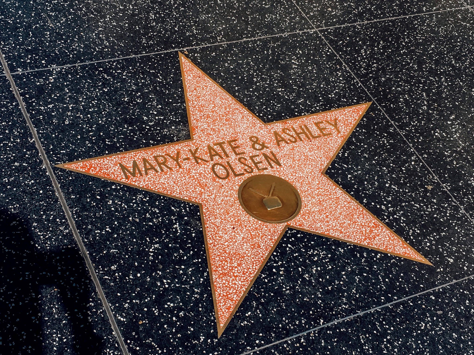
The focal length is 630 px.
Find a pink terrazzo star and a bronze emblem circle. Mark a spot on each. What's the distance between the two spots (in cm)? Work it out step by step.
Pink terrazzo star: pixel (244, 158), depth ~ 147.9 cm
Bronze emblem circle: pixel (269, 199), depth ~ 141.1 cm
Difference across the image ~ 10.7 cm
Depth difference = 147.9 - 141.1 = 6.8 cm
Distance = sqrt(difference across the image**2 + depth difference**2) = sqrt(10.7**2 + 6.8**2) = 12.7 cm
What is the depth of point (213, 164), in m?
1.455
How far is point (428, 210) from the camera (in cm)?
147.8
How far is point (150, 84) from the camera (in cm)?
160.1
